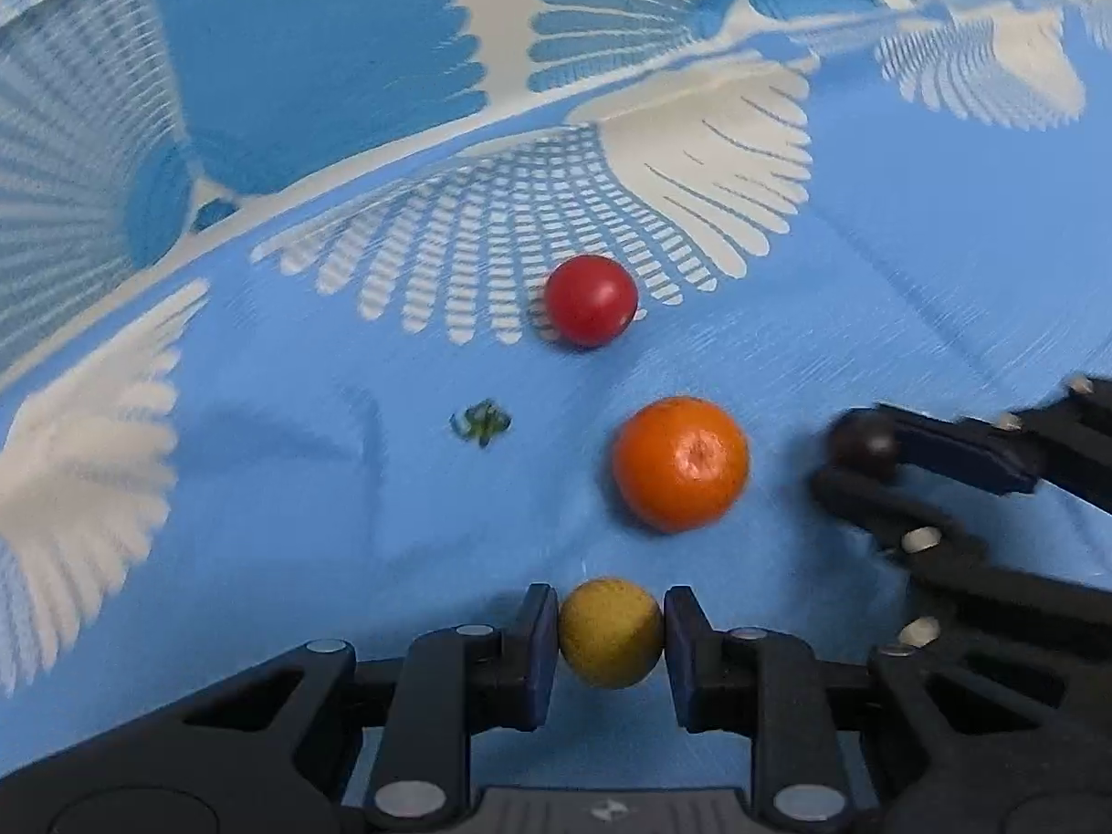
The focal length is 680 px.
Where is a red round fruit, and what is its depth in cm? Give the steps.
Location: (591, 301)
Endpoints: (554, 336), (622, 267)
Size in the image = √((622 - 554)² + (336 - 267)²) = 97 px
Physical size ≈ 3.3 cm
Distance from the camera = focal length × physical size / size in the image = 680 × 3.3 / 97 = 23.1 cm
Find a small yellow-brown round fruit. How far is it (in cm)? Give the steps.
Location: (609, 630)
Endpoints: (611, 578), (611, 689)
Size in the image = 689 - 578 = 111 px
Physical size ≈ 2.2 cm
Distance from the camera = focal length × physical size / size in the image = 680 × 2.2 / 111 = 13.5 cm
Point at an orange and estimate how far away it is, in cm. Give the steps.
Location: (680, 463)
Endpoints: (613, 480), (748, 446)
Size in the image = √((748 - 613)² + (480 - 446)²) = 139 px
Physical size ≈ 4.1 cm
Distance from the camera = focal length × physical size / size in the image = 680 × 4.1 / 139 = 20.1 cm
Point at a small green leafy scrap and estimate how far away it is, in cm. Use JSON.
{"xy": [478, 423], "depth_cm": 21.7}
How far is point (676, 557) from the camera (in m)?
0.20
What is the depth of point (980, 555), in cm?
15.1
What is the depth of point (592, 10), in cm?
28.1
